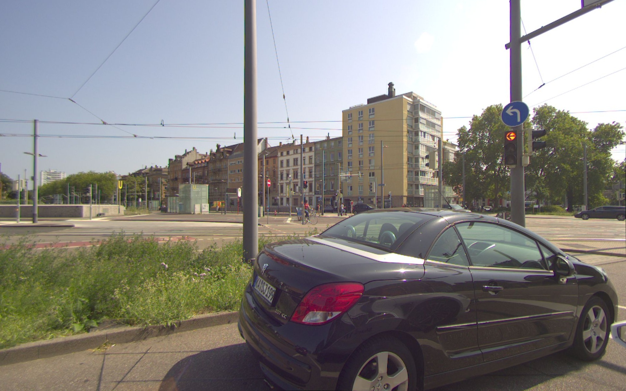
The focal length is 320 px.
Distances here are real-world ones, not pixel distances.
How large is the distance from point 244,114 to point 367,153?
6690cm

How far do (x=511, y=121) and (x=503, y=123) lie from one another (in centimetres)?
17

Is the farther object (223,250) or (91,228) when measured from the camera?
(91,228)

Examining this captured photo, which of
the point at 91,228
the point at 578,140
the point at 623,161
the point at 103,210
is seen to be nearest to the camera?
the point at 91,228

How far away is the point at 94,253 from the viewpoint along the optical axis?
5.75 metres

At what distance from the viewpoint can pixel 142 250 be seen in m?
5.73

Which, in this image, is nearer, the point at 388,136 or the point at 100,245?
the point at 100,245

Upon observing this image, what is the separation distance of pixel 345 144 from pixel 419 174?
1780 cm

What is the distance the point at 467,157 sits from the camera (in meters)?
61.8

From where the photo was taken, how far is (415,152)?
6769 centimetres

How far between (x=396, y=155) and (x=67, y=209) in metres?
54.1

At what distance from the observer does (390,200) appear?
6655 centimetres

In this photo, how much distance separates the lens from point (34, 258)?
186 inches

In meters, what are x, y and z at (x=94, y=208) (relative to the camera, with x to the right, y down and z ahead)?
(-26.01, 1.17, 37.77)

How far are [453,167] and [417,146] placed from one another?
8.82m

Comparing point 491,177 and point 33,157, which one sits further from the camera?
point 491,177

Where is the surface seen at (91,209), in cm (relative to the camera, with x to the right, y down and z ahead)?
(-2589, 128, 3714)

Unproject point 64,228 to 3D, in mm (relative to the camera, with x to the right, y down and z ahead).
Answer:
(-13588, 1616, 17366)

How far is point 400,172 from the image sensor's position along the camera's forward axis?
65103 mm

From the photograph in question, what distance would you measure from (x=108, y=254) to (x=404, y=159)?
6457 cm

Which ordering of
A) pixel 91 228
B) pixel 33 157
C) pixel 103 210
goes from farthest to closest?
pixel 103 210, pixel 33 157, pixel 91 228

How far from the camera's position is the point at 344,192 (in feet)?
245

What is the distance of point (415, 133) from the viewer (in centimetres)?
6775
